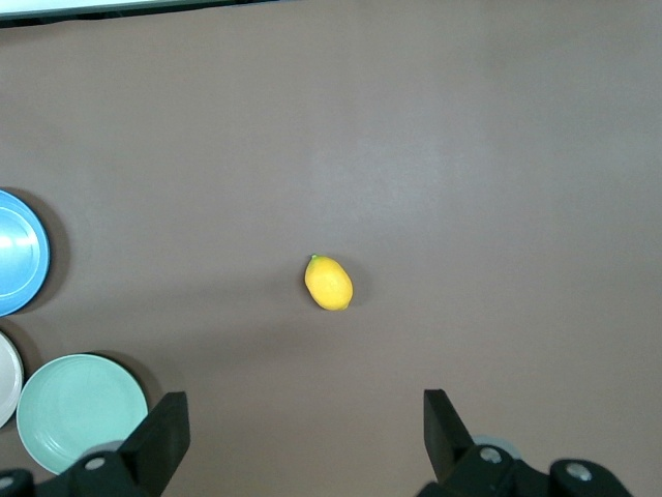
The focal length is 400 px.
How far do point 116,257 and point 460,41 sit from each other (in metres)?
0.621

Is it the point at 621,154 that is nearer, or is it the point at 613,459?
the point at 621,154

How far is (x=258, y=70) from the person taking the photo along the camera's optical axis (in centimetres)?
59.8

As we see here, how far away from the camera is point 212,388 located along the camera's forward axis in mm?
639

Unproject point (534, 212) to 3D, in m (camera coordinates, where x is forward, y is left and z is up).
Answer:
(0.620, -0.312, 0.058)

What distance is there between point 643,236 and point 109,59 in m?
0.868

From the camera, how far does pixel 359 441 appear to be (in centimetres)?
64.8

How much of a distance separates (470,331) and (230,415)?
0.408 m

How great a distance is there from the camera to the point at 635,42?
0.600m

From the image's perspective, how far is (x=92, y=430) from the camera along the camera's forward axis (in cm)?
62.5

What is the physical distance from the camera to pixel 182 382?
0.637 meters

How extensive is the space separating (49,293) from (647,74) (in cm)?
98.3

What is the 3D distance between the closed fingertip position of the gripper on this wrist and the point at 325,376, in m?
0.496

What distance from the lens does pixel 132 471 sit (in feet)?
0.360

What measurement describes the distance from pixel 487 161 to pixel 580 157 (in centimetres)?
14.6

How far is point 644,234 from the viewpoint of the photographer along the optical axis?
62.4 cm

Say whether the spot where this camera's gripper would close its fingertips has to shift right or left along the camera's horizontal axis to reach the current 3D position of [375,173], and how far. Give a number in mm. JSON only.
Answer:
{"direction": "right", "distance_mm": 76}

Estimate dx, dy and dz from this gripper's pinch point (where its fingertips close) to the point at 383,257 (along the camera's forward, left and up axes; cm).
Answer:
(46.0, -8.8, 4.9)

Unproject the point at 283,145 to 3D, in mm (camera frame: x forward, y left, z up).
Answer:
(608, 75, 159)

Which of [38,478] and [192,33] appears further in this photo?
[38,478]

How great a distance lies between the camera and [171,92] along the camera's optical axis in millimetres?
600

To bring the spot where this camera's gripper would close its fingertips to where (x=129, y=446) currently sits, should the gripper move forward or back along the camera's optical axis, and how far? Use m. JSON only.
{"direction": "back", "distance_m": 0.050}

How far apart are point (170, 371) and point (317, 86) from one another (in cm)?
50.0

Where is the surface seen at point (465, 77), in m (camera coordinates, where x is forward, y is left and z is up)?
(0.602, -0.200, 0.262)
